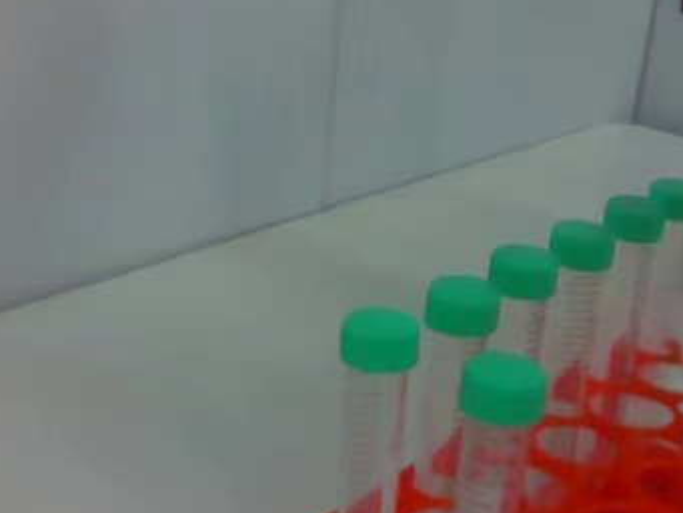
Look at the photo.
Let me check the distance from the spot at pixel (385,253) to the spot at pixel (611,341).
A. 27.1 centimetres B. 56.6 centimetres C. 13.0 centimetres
A

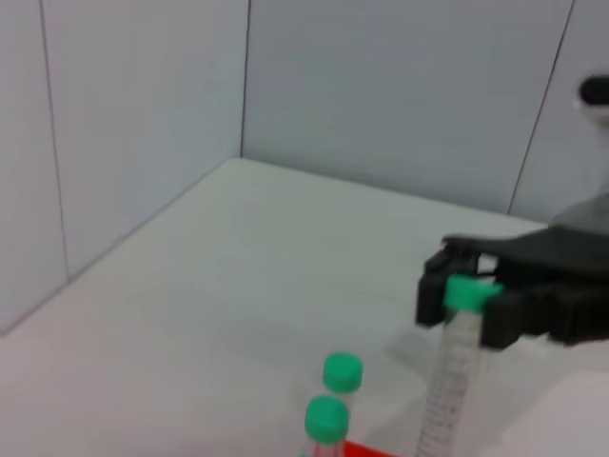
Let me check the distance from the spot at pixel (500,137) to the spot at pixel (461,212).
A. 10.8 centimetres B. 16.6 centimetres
A

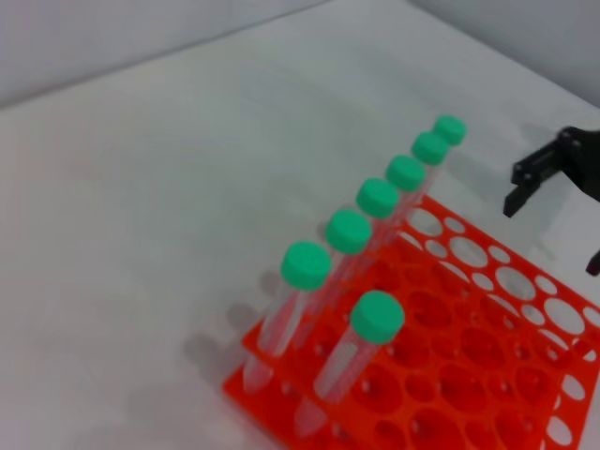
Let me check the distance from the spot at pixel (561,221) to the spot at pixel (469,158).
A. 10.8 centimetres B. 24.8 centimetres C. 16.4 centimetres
A

